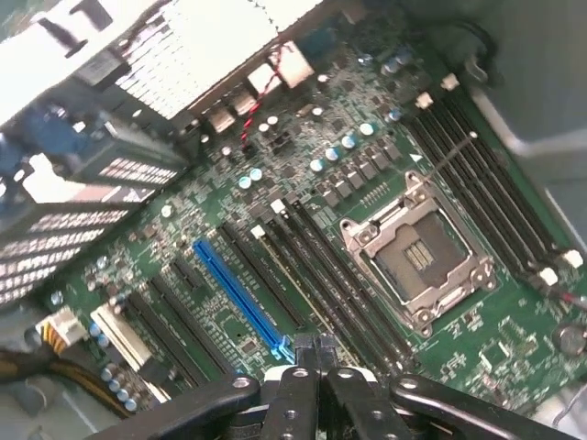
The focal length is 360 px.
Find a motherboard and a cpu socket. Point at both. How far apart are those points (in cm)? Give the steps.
Motherboard: pixel (371, 217), depth ≈ 24.4 cm
Cpu socket: pixel (416, 249), depth ≈ 25.1 cm
Offset across the image ≈ 4.0 cm
Depth offset = 25.1 − 24.4 = 0.7 cm
Straight-line distance = √(offset across the image² + depth offset²) = √(4.0² + 0.7²) = 4.1 cm
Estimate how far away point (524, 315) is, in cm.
25.5
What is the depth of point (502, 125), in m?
0.242
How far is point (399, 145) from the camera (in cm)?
24.7
